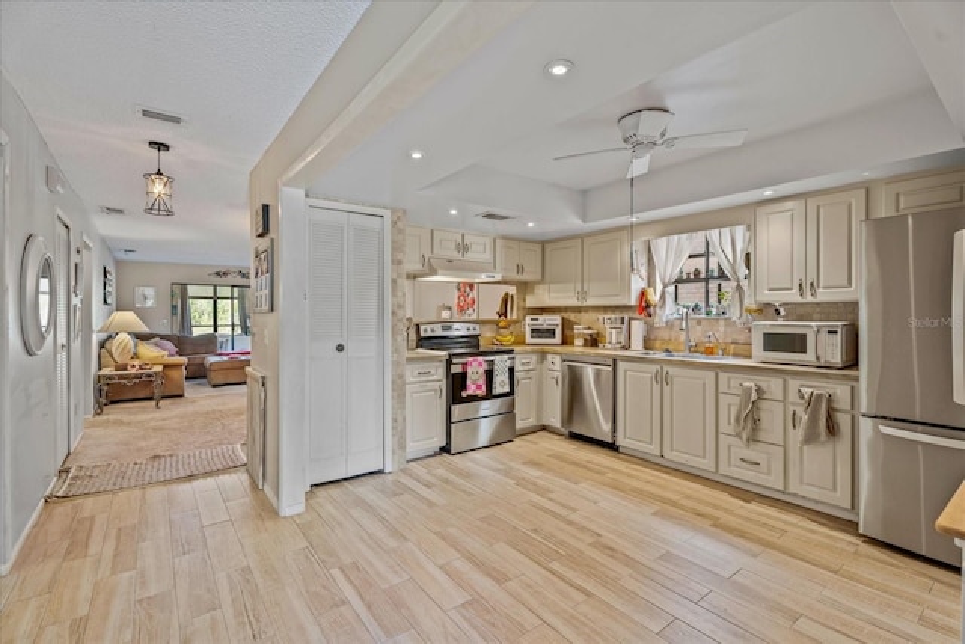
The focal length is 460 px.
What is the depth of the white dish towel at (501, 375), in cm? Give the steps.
Edges: (502, 355), (500, 394)
Real size ≈ 37.6 cm
Size in the image = √((502 - 500)² + (394 - 355)²) = 39 px
Distance = focal length × real size / size in the image = 460 × 37.6 / 39 = 443.5 cm
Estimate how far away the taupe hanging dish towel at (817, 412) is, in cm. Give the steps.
Edges: (813, 388), (813, 444)
Real size ≈ 35.7 cm
Size in the image = 444 - 388 = 56 px
Distance = focal length × real size / size in the image = 460 × 35.7 / 56 = 293.2 cm
